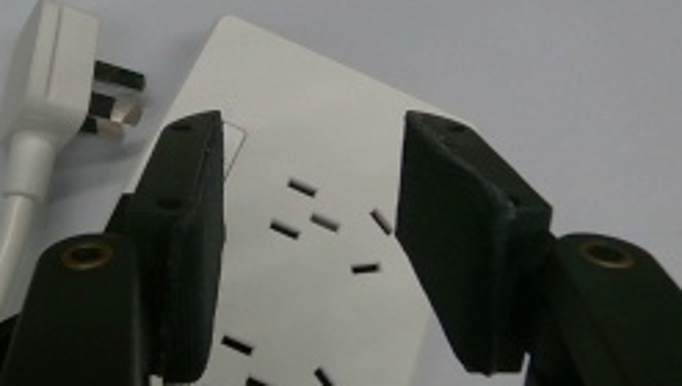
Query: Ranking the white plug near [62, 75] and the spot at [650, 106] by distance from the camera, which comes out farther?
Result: I'd go with the spot at [650, 106].
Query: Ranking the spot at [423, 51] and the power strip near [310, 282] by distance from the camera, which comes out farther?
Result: I'd go with the spot at [423, 51].
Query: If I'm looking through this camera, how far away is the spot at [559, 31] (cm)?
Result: That's 23.6 centimetres.
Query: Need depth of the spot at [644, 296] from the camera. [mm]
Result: About 71 millimetres.
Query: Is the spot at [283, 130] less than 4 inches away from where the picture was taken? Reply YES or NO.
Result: NO.
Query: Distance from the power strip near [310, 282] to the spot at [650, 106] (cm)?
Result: Around 15.8 centimetres, point to point.
